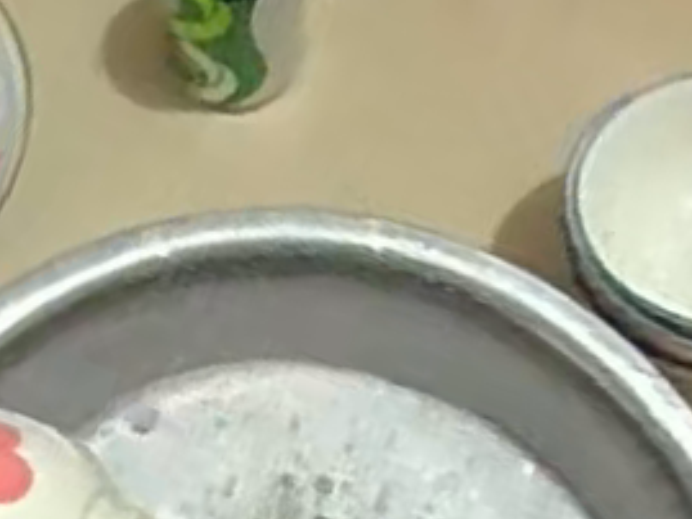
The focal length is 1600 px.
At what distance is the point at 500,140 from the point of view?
2.603 ft

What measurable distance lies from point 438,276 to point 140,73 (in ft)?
0.727

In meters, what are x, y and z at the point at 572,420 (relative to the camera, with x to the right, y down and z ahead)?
(0.085, 0.061, 0.622)

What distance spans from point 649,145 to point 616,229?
0.132 feet

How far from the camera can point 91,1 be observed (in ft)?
2.696

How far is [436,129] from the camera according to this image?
31.12 inches

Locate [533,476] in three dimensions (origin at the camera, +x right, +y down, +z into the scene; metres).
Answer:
(0.073, 0.085, 0.645)

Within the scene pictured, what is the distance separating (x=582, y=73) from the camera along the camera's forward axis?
806mm

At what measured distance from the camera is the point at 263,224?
1.994 ft

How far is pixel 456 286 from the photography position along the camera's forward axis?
1.989 feet

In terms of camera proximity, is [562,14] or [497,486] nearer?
[497,486]

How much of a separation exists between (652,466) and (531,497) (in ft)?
0.178

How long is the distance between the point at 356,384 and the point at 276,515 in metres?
0.063

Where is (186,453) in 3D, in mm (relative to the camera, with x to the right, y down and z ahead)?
(-66, 81, 663)

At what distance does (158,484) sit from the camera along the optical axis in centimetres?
65.9

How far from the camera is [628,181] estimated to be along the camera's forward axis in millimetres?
685

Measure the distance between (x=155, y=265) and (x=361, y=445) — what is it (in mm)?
117

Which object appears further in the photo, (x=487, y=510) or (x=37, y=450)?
(x=487, y=510)

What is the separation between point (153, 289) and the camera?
61.5 cm

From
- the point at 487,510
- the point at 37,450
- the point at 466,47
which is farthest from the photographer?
the point at 466,47

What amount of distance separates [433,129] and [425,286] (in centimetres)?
18.7

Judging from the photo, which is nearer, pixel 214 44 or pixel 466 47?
pixel 214 44

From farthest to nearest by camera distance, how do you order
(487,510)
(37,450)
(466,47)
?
(466,47), (487,510), (37,450)
